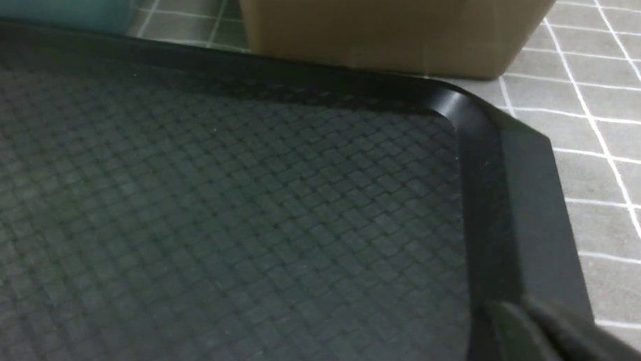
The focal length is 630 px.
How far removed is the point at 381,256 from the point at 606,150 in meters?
0.17

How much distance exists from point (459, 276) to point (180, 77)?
0.21 m

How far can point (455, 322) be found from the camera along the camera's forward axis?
10.85 inches

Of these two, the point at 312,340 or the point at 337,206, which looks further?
the point at 337,206

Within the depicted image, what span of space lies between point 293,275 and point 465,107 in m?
0.16

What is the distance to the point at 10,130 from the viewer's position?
13.29 inches

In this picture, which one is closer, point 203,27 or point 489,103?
point 489,103

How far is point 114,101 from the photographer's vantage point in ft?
1.20

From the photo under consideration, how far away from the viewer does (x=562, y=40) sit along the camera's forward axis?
47.6cm

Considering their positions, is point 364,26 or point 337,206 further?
point 364,26

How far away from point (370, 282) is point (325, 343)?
0.04 meters

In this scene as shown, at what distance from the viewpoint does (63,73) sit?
381mm

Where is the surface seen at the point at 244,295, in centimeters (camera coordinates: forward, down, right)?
(27.4, 5.0, -3.3)

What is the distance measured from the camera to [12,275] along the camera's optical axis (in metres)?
0.27

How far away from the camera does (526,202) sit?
29.6cm

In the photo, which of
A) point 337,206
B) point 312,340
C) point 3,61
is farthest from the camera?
point 3,61

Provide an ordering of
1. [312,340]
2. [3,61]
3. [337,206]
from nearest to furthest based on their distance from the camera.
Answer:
[312,340], [337,206], [3,61]

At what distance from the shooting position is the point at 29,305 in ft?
0.84

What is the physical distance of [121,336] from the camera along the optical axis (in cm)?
25.2

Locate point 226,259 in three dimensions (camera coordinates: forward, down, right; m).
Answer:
(0.287, 0.036, -0.043)

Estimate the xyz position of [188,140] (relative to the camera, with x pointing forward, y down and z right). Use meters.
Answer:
(0.347, -0.022, -0.073)

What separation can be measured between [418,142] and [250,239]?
0.12 m

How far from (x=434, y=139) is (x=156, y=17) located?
22.2cm
